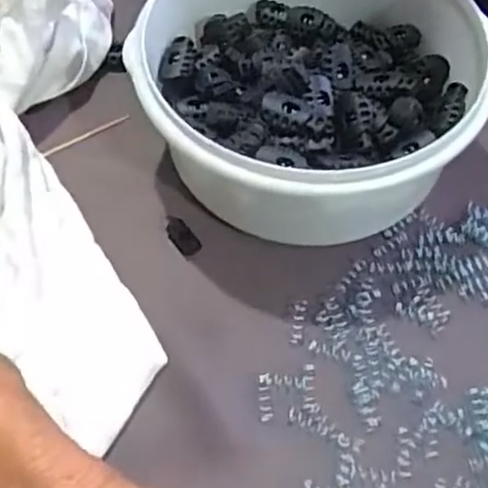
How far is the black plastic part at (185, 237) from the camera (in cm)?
33.0
